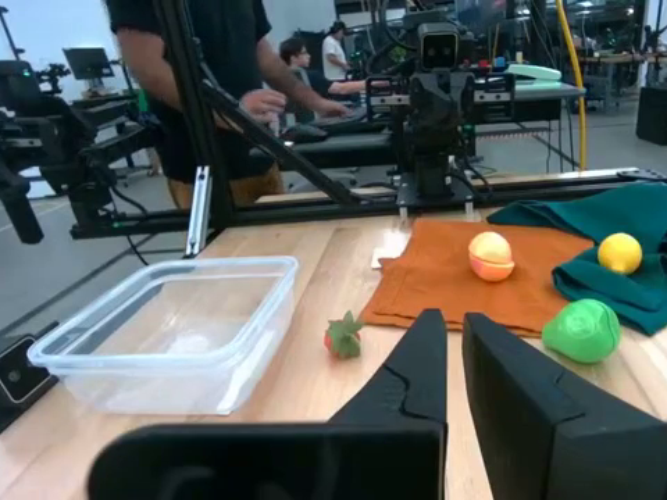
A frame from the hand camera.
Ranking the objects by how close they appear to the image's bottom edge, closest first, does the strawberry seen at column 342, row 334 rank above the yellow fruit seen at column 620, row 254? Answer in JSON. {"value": "yes"}
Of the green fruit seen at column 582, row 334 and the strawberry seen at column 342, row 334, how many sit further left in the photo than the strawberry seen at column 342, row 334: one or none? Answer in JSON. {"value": "none"}
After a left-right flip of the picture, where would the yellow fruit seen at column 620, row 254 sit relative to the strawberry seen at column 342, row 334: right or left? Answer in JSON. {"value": "left"}
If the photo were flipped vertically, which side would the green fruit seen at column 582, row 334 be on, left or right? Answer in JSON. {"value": "right"}
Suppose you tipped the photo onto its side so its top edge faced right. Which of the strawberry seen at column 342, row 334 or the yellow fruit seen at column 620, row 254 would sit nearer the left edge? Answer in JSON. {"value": "the strawberry"}
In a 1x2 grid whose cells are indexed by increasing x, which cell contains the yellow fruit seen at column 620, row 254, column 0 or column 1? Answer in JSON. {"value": "column 1"}
